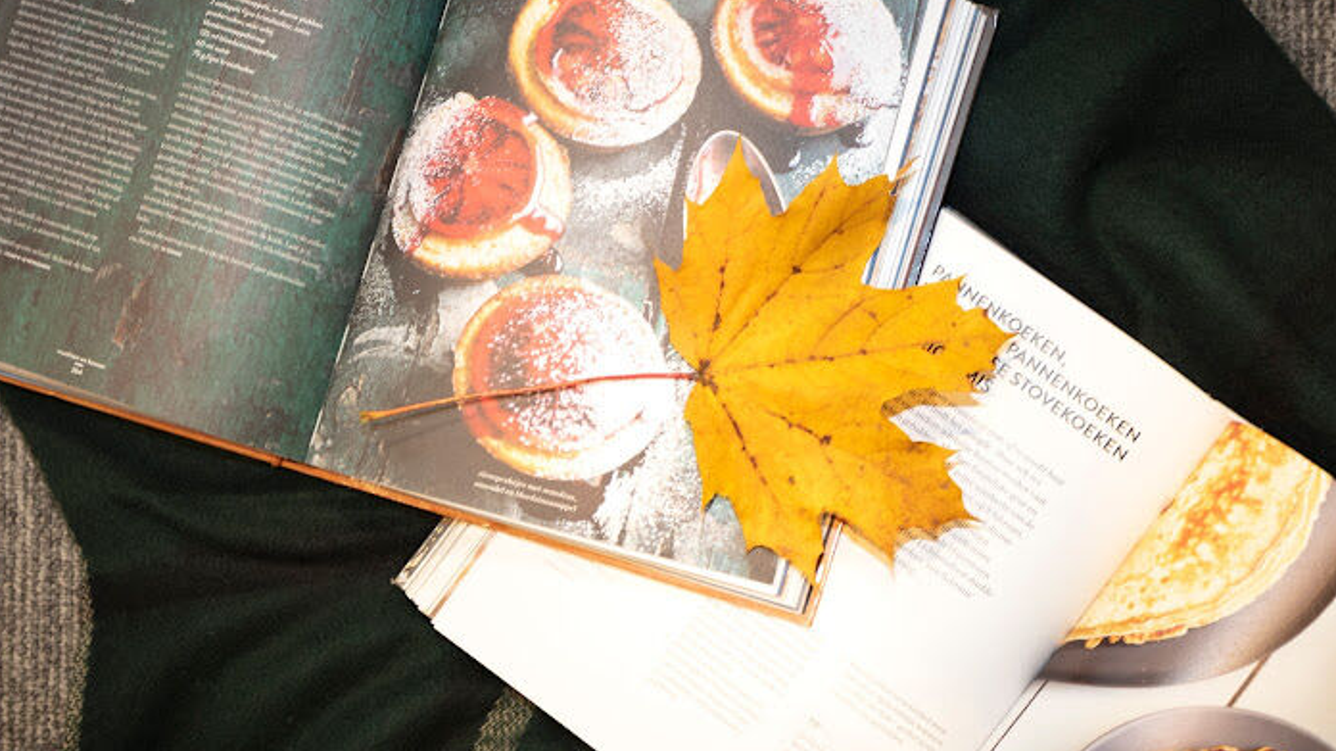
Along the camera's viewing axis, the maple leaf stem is 522 mm out.
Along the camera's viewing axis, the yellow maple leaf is 506 mm out.
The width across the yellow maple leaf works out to 143 mm.
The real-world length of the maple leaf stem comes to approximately 116 mm.
